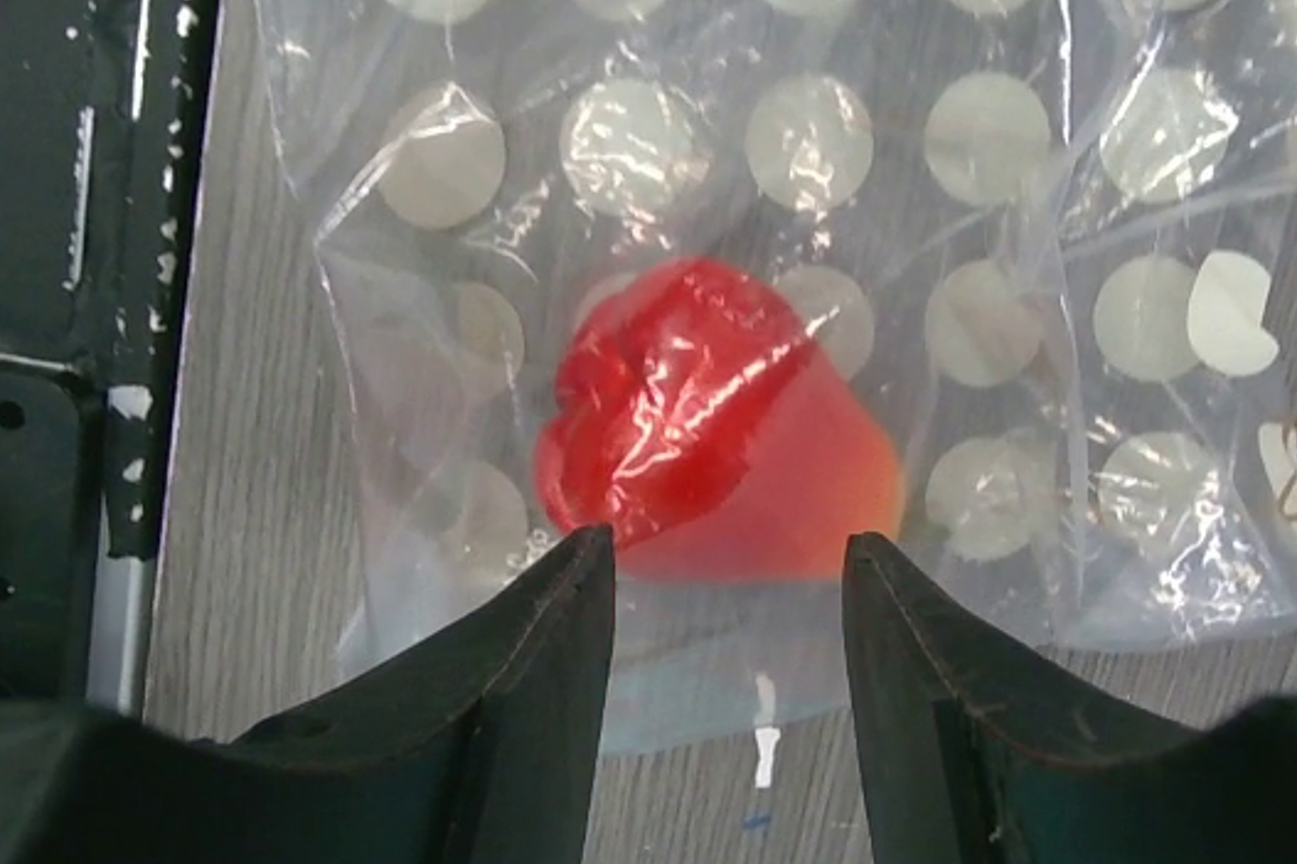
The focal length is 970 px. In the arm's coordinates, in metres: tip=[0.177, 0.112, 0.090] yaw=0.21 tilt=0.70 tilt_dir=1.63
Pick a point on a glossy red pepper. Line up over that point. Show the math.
Glossy red pepper: pixel (707, 434)
Spot straight below the gripper: (710, 506)
Gap right in the image ≈ -0.001 m
Gap up in the image ≈ 0.014 m
Image right, in the arm's axes = (cos(yaw), sin(yaw)) = (cos(0.21), sin(0.21)) = (0.978, 0.208)
Image up, in the arm's axes = (-sin(yaw), cos(yaw)) = (-0.208, 0.978)
Move = gap right × image right + gap up × image up = -0.001 × (0.978, 0.208) + 0.014 × (-0.208, 0.978) = (-0.004, 0.013) m
Goal = tip + move = (0.177, 0.112) + (-0.004, 0.013) = (0.173, 0.125) m
Distance to move = √((-0.004)² + 0.013²) = 0.014 m
Lined up already (within 0.02 m)? 0.014 < 0.02, so yes
